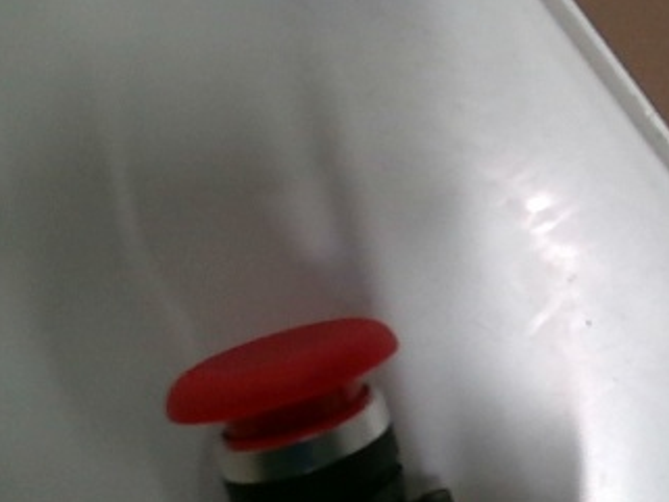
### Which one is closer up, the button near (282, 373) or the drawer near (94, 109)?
button

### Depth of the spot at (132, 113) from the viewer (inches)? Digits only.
6.2

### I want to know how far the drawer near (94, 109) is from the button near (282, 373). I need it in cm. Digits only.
6.2

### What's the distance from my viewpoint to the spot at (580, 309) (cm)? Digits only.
15.4

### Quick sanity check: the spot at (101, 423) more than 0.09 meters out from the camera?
yes

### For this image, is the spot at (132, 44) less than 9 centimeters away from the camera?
no

